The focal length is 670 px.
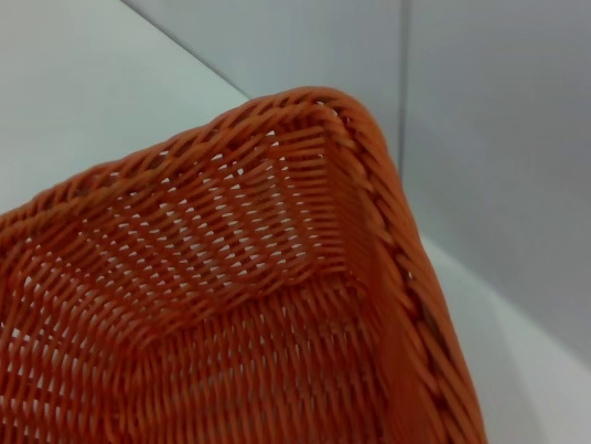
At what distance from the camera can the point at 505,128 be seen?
11.79 inches

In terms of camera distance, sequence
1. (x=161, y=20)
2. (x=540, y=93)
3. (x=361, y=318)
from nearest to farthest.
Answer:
1. (x=540, y=93)
2. (x=361, y=318)
3. (x=161, y=20)

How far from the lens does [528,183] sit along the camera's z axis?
12.12 inches

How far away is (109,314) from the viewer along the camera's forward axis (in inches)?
14.68

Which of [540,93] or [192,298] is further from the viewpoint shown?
[192,298]

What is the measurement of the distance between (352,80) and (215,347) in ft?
0.56

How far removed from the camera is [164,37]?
56.5cm

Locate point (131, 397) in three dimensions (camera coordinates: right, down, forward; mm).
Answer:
(-90, 96, 370)

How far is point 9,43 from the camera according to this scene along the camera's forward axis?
57.6 centimetres

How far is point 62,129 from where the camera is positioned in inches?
19.65

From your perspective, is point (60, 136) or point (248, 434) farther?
point (60, 136)

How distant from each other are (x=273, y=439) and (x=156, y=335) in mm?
100

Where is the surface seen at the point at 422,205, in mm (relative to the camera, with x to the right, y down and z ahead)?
(74, -9, 389)

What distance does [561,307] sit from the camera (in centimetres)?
34.1

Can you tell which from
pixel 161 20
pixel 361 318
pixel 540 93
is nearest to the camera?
pixel 540 93

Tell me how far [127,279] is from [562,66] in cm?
24.2

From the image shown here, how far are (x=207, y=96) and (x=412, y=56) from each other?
0.23 meters

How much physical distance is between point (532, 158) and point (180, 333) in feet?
0.71

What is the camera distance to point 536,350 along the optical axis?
14.36 inches

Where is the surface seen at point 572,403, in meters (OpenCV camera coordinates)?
(0.143, 0.094, 0.351)

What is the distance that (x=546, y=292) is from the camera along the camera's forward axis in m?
0.34

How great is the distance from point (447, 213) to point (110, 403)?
21.1 cm

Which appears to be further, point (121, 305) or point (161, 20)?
point (161, 20)
